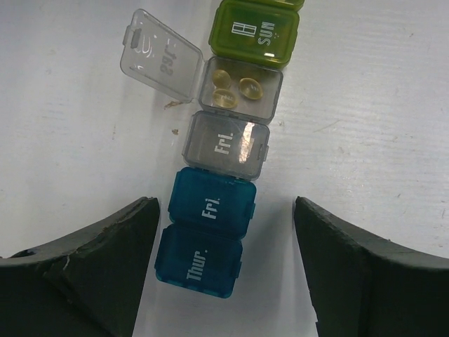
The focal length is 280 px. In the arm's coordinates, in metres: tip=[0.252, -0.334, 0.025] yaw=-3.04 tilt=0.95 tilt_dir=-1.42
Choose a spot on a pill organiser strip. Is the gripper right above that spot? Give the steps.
Pill organiser strip: at (212, 203)
Where the gripper would land: (225, 204)
Offset right in the image ≈ -0.005 m
Offset up in the image ≈ 0.001 m
Image right, in the arm's axes = (cos(yaw), sin(yaw)) = (cos(-3.04), sin(-3.04)) = (-0.995, -0.101)
Image up, in the arm's axes = (-sin(yaw), cos(yaw)) = (0.101, -0.995)
Move = offset right × image right + offset up × image up = -0.005 × (-0.995, -0.101) + 0.001 × (0.101, -0.995) = (0.005, 0.000) m
Target = tip + move = (0.252, -0.334) + (0.005, 0.000) = (0.257, -0.334) m
Length of the move = √(0.005² + 0.000²) = 0.005 m
Lined up (within 0.02 m)? 0.005 < 0.02, so yes
